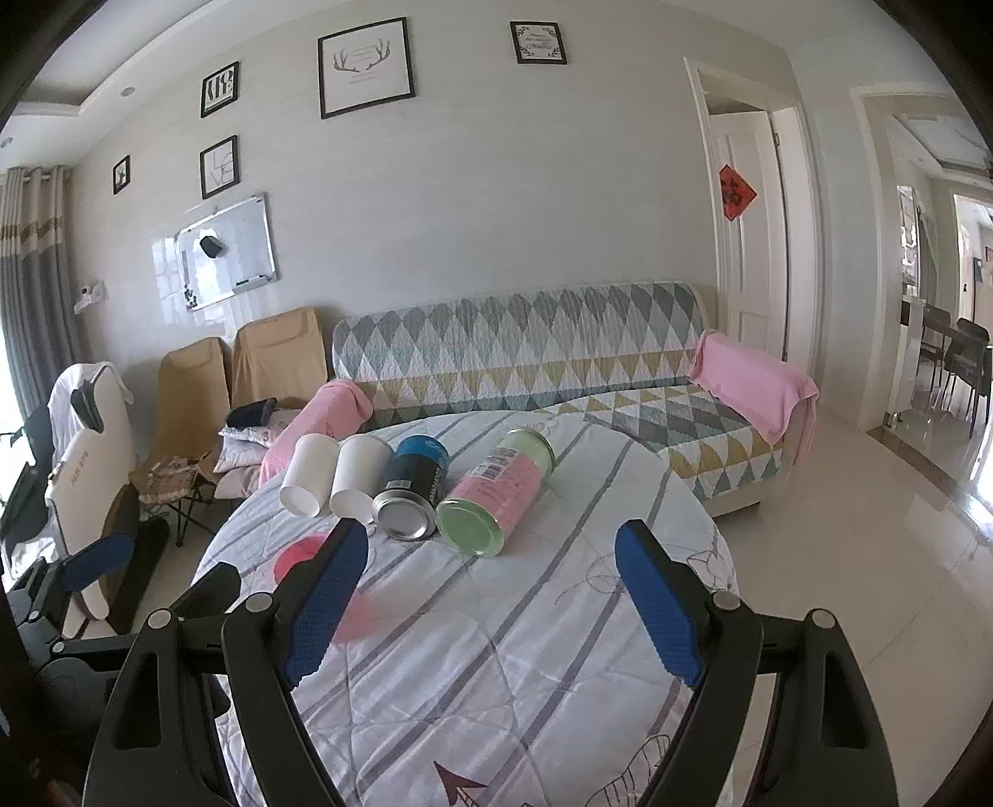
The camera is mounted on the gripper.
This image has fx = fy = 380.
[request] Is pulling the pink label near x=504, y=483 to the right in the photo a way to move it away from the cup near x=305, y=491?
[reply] Yes
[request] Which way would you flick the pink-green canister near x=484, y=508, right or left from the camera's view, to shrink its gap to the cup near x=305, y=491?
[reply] Left
